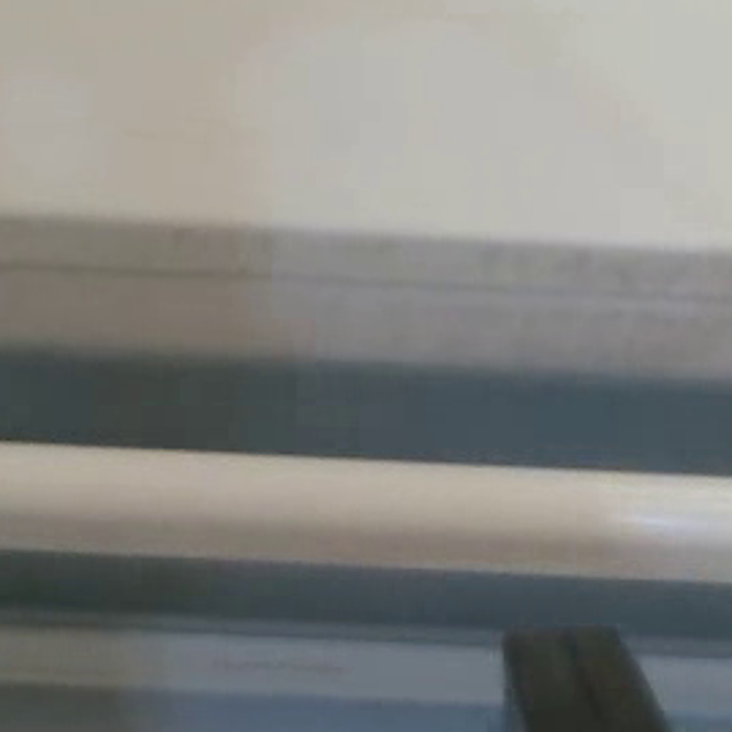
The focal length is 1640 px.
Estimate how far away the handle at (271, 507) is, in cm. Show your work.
Physical size: about 2.0 cm
Opposite edges: (269, 561), (274, 458)
Apparent size = sqrt((274 - 269)^2 + (561 - 458)^2) = 103 px
Distance from the camera = focal length * physical size / apparent size = 1640 * 2.0 / 103 = 31.8 cm
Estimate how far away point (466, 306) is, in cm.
32.6
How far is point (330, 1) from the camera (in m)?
0.330
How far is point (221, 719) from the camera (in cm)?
59.3
